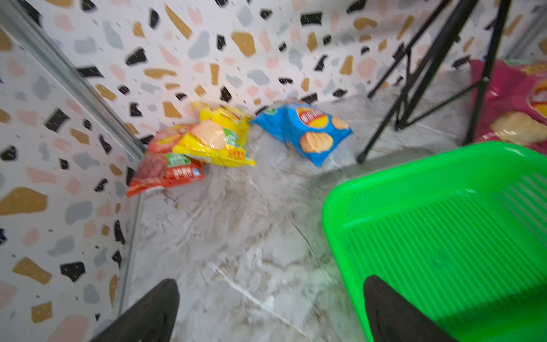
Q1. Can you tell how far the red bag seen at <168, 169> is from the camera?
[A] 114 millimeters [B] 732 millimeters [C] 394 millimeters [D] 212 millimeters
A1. [C] 394 millimeters

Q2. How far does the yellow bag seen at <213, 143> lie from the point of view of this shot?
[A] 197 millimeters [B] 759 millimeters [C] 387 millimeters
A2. [C] 387 millimeters

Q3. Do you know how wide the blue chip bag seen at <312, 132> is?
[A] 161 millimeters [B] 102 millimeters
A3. [B] 102 millimeters

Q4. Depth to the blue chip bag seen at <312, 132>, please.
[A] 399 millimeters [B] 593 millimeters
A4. [A] 399 millimeters

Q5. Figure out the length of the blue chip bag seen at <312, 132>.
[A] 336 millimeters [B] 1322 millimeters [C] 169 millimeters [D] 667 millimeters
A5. [C] 169 millimeters

